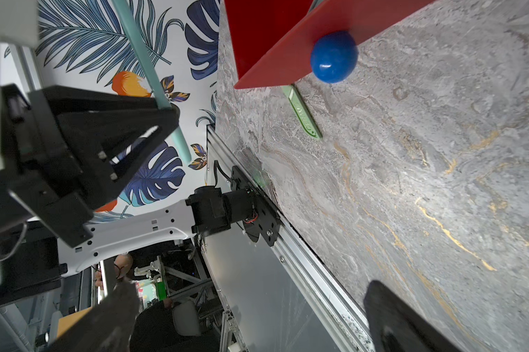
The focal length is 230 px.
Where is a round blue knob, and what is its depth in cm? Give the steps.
Position in the image: (333, 58)
Edges: (311, 65), (357, 50)
Size in pixels = sqrt((357 - 311)^2 + (65 - 50)^2) = 48 px
Real size: about 3.0 cm
Distance = focal length * real size / size in pixels = 230 * 3.0 / 48 = 14.4 cm
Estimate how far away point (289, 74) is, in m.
0.21
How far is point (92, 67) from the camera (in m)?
0.52
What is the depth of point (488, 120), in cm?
17.5
